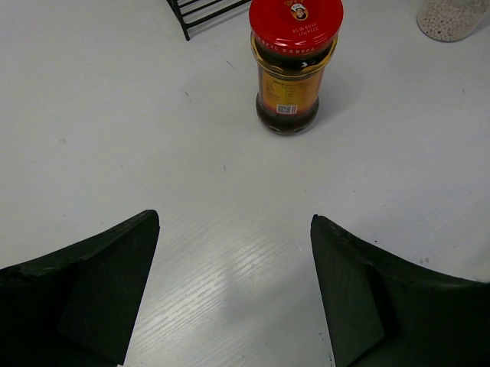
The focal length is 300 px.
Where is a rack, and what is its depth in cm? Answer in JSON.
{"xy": [193, 13], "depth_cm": 38.9}
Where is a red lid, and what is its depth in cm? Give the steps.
Pixel: (292, 27)
Edges: (252, 27), (339, 27)
Span in the image = 339 - 252 = 87 px
Physical span ≈ 6.0 cm
Distance from the camera = focal length * physical span / span in the image = 300 * 6.0 / 87 = 20.7 cm
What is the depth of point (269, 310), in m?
0.274
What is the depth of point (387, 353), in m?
0.074
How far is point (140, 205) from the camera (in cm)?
31.4
